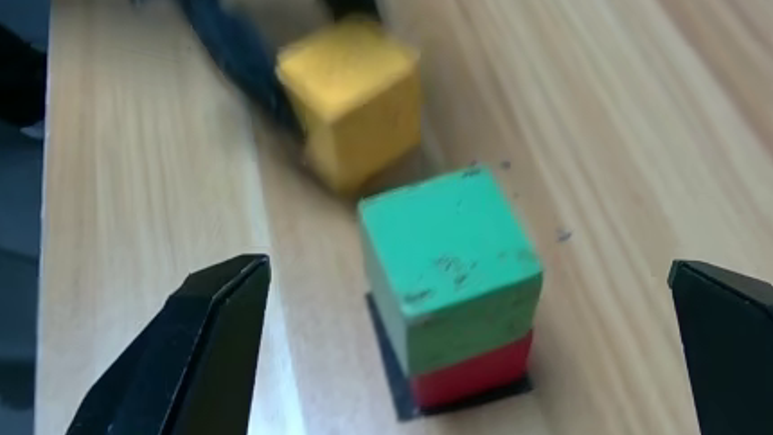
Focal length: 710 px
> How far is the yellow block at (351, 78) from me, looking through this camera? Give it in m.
~0.268 meters.
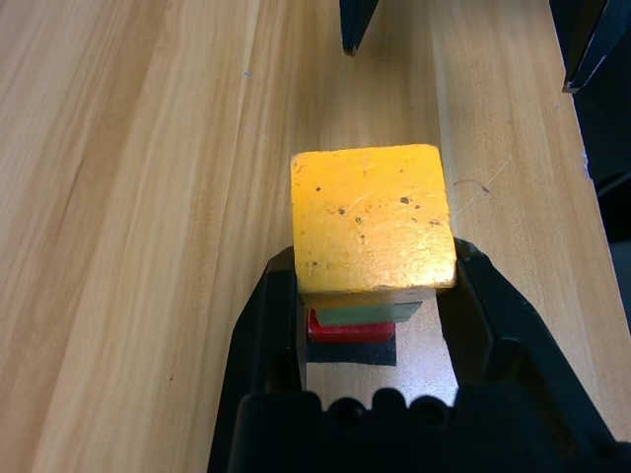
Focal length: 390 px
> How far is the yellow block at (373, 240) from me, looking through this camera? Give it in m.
~0.108 meters.
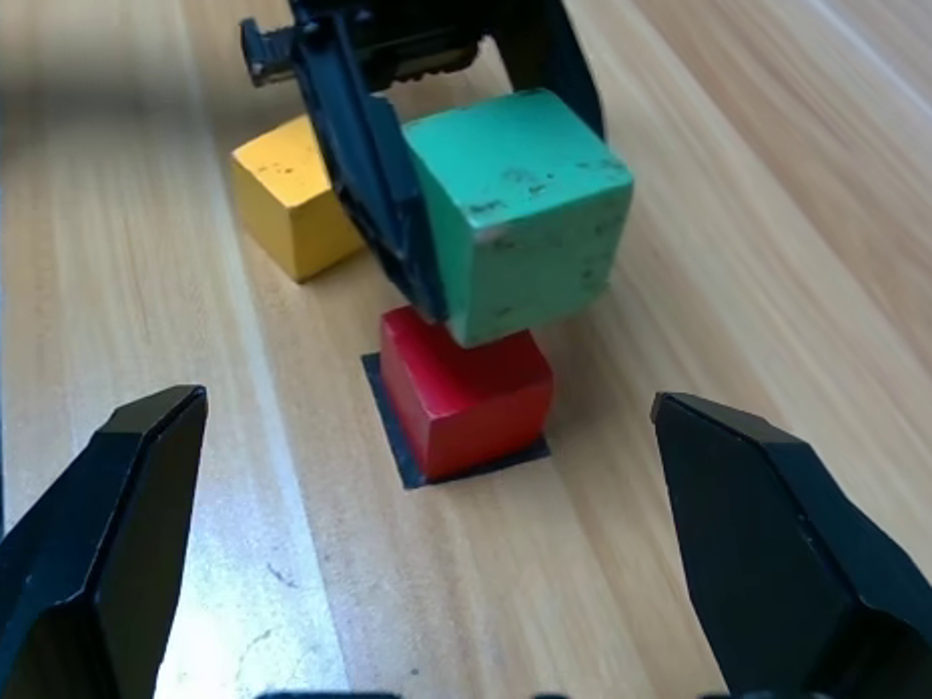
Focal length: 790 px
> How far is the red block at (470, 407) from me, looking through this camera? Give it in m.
~0.225 meters.
